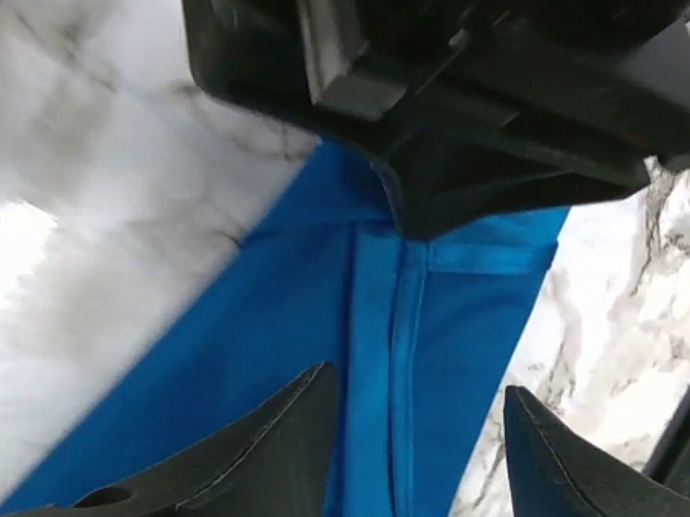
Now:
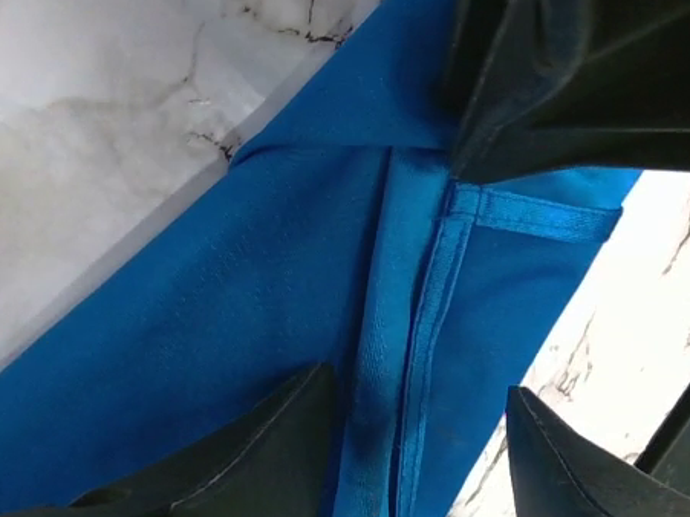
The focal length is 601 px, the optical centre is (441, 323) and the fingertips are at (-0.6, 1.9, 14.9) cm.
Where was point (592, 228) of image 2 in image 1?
[530, 262]
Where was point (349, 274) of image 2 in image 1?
[337, 318]
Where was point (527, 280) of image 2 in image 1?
[482, 310]
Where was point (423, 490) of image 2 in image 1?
[419, 487]
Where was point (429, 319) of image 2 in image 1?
[404, 346]
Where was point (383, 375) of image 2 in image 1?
[371, 393]
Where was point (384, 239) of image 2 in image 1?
[359, 289]
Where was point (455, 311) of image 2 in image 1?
[424, 338]
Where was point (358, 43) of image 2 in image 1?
[319, 156]
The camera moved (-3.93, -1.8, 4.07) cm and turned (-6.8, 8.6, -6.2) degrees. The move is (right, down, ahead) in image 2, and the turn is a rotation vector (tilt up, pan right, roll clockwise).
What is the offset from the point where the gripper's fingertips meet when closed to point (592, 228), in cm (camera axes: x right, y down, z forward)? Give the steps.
Same point in image 1: (530, 262)
Lens distortion: small
Without the rotation = (530, 262) rotated by (6.8, -8.6, 6.2) degrees = (450, 195)
Shift in x = 450 − 592 = -142 px
Pixels from centre = 450 − 441 = 9 px
Depth = (focal length × move right − pixels from centre × move ahead) ÷ shift = (601 × (-3.93) − 9 × 4.07) ÷ (-142) = (-2361.93 − 36.63) ÷ (-142) = -2398.56 ÷ (-142) = 16.9 cm
Right of the camera = (x − centre x) × depth ÷ focal length = (592 − 441) × 16.9 ÷ 601 = 4.2 cm
Down from the camera = (y − centre y) × depth ÷ focal length = (228 − 323) × 16.9 ÷ 601 = -2.7 cm
From the fingertips = (right, down, depth) − fingertips = (4.2, -2.7, 16.9) − (-0.6, 1.9, 14.9) = (4.8, -4.6, 2.0) cm
Would the fingertips close on that exact spot? no
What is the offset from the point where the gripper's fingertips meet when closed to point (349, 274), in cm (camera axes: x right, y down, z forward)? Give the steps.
Same point in image 1: (337, 318)
Lens distortion: small
Without the rotation = (337, 318) rotated by (6.8, -8.6, 6.2) degrees = (245, 228)
Shift in x = 245 − 349 = -104 px
Pixels from centre = 245 − 441 = -196 px
Depth = (focal length × move right − pixels from centre × move ahead) ÷ shift = (601 × (-3.93) − (-196) × 4.07) ÷ (-104) = (-2361.93 − (-797.72)) ÷ (-104) = -1564.21 ÷ (-104) = 15.0 cm
Right of the camera = (x − centre x) × depth ÷ focal length = (349 − 441) × 15.0 ÷ 601 = -2.3 cm
Down from the camera = (y − centre y) × depth ÷ focal length = (274 − 323) × 15.0 ÷ 601 = -1.2 cm
From the fingertips = (right, down, depth) − fingertips = (-2.3, -1.2, 15.0) − (-0.6, 1.9, 14.9) = (-1.7, -3.1, 0.1) cm
Would the fingertips close on that exact spot? no
